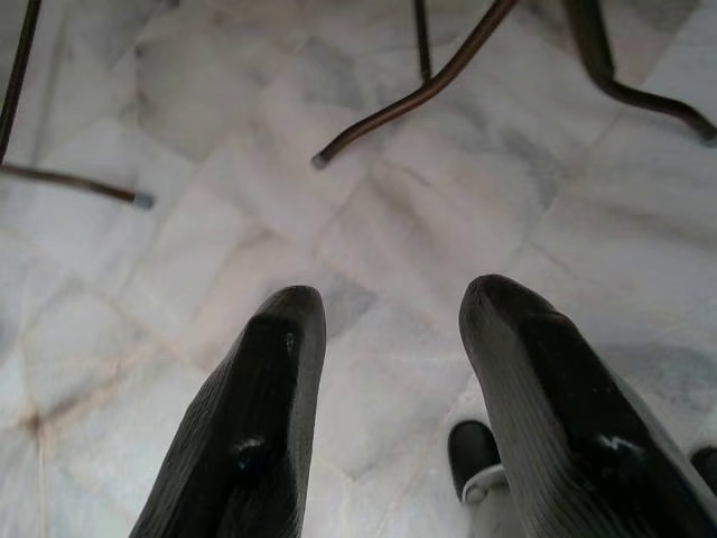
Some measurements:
Query: How far is the point at (698, 38) away from the point at (490, 286)? I need it in millimetres. Leave out the unit.
Result: 1046
Query: How far is the point at (31, 232) away from the point at (553, 154)? I need it in millimetres. Leave out the unit.
Result: 992
Query: How far is the point at (198, 220) away from the point at (277, 231)? I need it in millimetres. Leave out the unit.
Result: 156
Query: How far off is the point at (31, 232) from whoever took this picture? I need it in millimetres. Leave out the unit.
Result: 880
Query: Depth of the point at (198, 220) from the viewer? I need it in millimetres. Leave out the unit.
Result: 833
